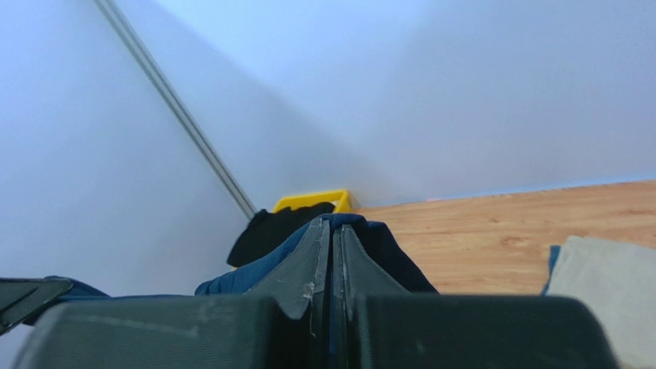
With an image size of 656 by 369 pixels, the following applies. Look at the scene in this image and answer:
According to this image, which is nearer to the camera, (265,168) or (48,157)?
(48,157)

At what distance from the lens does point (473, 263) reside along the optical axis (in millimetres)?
774

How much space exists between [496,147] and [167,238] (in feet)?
2.825

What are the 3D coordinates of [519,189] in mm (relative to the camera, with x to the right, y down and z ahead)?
(438, 12, 880)

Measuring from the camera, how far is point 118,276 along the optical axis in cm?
93.6

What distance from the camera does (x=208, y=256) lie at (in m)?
1.153

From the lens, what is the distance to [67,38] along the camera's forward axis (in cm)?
91.6

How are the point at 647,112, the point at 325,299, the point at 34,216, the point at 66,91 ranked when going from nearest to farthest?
the point at 325,299 → the point at 647,112 → the point at 34,216 → the point at 66,91

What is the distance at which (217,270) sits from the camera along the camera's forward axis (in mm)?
1170

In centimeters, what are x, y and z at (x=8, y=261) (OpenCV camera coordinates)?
(-63.1, 15.2, 77.2)

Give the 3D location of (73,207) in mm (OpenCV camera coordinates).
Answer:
(-574, 52, 882)

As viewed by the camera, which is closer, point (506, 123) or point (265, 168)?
point (506, 123)

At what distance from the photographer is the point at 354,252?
10.4 centimetres

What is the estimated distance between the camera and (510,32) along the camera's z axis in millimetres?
697

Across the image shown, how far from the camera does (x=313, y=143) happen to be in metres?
1.034

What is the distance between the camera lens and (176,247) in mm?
1073

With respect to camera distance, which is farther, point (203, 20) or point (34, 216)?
point (203, 20)

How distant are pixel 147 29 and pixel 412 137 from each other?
2.441 ft

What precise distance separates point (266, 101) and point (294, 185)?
0.885 feet

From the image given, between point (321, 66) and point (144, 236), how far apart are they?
0.620 meters

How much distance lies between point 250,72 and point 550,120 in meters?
0.688

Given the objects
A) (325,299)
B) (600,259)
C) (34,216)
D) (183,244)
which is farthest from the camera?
(183,244)

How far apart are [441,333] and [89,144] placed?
3.509 feet
